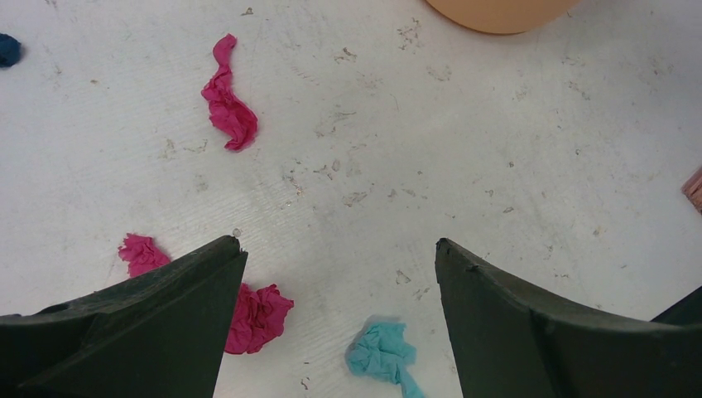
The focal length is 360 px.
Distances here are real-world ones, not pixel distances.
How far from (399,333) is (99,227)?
0.247 meters

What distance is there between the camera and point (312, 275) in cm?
29.3

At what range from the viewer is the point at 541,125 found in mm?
356

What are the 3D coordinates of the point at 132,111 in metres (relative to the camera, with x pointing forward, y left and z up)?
(0.288, 0.176, 0.075)

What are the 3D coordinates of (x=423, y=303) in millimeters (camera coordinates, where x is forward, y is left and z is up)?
(305, -63, -85)

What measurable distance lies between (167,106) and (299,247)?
0.159 metres

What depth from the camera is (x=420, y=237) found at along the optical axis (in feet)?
1.032

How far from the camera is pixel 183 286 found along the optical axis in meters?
0.097

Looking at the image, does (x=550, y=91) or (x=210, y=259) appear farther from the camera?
(x=550, y=91)

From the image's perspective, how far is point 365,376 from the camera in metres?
0.285

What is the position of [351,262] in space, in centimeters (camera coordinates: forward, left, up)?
(30.0, -0.2, -4.9)

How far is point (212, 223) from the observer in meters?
0.286

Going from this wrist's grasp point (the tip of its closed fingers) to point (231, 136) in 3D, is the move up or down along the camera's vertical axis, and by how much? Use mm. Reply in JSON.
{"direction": "up", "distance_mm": 71}

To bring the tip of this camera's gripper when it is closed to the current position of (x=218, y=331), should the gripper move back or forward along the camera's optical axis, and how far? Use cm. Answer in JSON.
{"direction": "back", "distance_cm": 2.7}

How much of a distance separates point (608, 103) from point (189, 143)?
419 mm

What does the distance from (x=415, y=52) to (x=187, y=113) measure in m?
0.216

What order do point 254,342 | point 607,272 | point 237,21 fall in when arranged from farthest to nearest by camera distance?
1. point 607,272
2. point 237,21
3. point 254,342

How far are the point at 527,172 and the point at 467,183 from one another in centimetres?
6.6

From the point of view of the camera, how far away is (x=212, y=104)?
0.959 feet

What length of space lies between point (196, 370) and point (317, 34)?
304 millimetres

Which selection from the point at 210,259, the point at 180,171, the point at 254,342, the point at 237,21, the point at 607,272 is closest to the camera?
the point at 210,259

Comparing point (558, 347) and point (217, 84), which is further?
point (217, 84)

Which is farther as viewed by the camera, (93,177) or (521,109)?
(521,109)

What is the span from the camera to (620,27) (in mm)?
395

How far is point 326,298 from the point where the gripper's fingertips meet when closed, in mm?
155

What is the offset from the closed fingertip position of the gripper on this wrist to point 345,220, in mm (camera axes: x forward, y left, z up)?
(156, -2, 2)

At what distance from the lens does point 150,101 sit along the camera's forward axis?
11.50 inches
